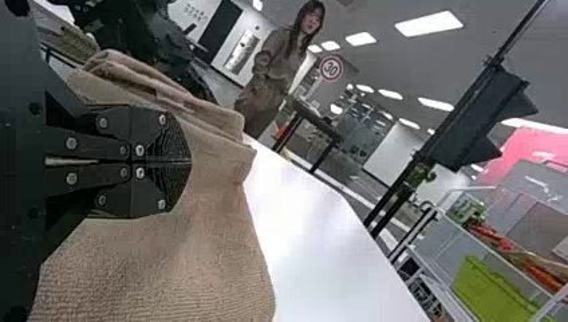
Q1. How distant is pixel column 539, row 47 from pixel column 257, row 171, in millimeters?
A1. 3585mm

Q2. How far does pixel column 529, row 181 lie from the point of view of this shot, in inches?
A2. 63.0in

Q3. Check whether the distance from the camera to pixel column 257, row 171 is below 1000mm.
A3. yep

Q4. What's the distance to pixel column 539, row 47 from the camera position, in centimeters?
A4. 287.3cm

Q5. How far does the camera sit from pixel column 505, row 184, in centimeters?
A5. 169.6cm

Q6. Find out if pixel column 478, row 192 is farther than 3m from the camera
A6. nope

